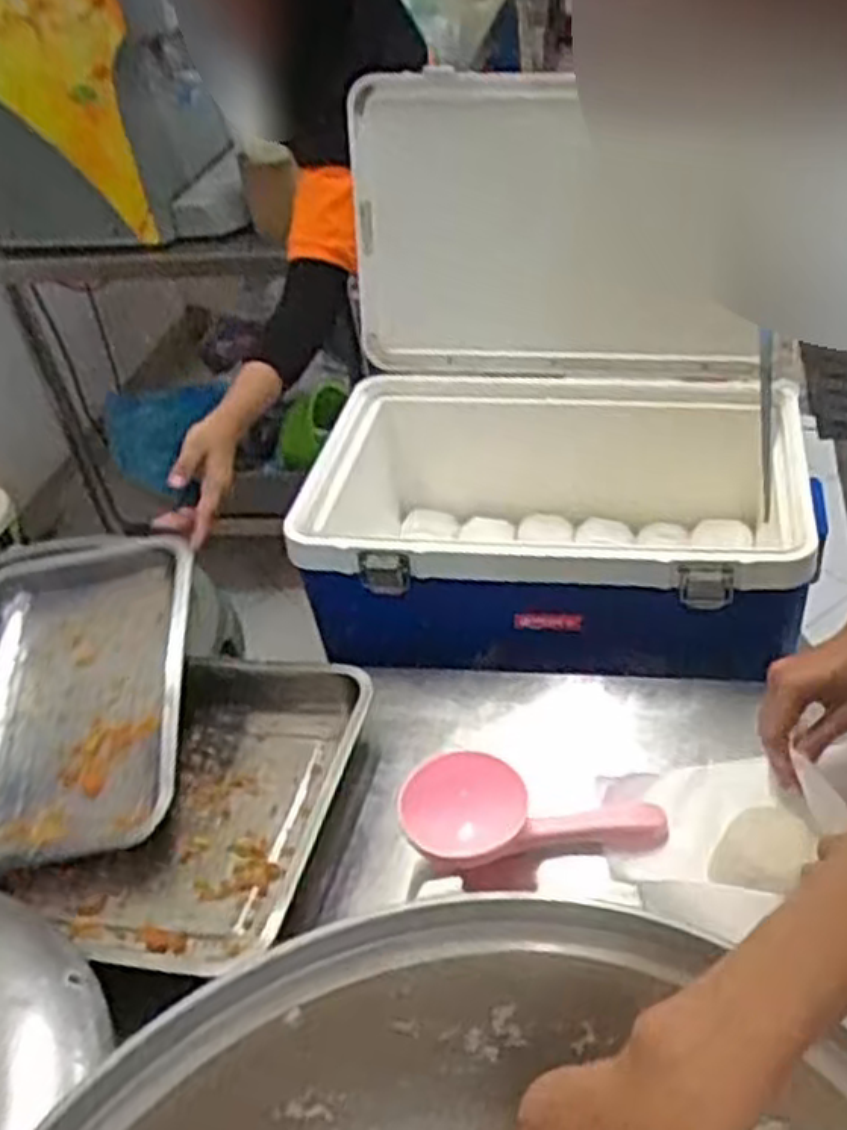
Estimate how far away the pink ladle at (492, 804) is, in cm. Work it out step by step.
Edge pixels: (403, 833), (662, 809)
Actual size ≈ 21.3 cm
Size in the image = √((662 - 403)² + (833 - 809)²) = 260 px
Focal length ≈ 1030 px
Depth = focal length · actual size / size in the image = 1030 · 21.3 / 260 = 84.4 cm
